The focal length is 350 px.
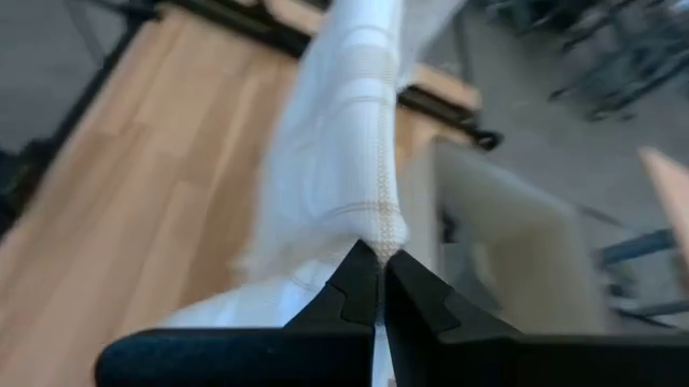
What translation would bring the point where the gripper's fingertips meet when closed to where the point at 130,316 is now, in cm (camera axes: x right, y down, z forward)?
(-26.3, 12.4, 29.5)

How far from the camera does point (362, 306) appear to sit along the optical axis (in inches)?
2.54

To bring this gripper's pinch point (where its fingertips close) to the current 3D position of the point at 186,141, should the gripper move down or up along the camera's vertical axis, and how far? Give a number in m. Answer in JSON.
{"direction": "up", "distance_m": 0.102}

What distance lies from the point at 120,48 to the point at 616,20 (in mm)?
4012

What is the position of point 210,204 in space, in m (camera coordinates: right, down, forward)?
(-0.197, 0.014, 0.506)

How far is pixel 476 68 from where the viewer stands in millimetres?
2825

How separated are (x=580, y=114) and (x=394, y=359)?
3.979 meters

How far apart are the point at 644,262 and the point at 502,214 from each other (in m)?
2.627

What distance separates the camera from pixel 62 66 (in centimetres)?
137.3

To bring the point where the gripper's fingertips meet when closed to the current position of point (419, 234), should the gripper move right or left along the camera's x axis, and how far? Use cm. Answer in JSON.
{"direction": "right", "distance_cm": 8.1}

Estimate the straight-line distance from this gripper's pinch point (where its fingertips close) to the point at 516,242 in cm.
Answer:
54.1

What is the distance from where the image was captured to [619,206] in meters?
2.785

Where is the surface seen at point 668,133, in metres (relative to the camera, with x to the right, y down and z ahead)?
(3.601, -0.687, 3.843)

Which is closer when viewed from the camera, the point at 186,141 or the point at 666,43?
the point at 186,141

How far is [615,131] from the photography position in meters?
3.416

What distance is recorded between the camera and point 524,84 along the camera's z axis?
120.25 inches

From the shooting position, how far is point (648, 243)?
6.613ft

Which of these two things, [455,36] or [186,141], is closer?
[186,141]

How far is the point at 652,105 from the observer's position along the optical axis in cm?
404.1

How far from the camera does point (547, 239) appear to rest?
525mm

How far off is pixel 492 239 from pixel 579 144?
303.4 centimetres

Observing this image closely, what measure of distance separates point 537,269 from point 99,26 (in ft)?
6.270

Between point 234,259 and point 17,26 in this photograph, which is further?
point 17,26

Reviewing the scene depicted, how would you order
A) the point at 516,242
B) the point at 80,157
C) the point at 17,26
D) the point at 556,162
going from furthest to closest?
1. the point at 556,162
2. the point at 17,26
3. the point at 516,242
4. the point at 80,157

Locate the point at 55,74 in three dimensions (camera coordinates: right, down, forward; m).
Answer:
(-1.135, -0.472, 1.345)

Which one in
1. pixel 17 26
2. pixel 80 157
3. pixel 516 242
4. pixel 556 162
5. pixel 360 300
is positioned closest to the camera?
pixel 360 300

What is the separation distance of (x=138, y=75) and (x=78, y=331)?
0.380 m
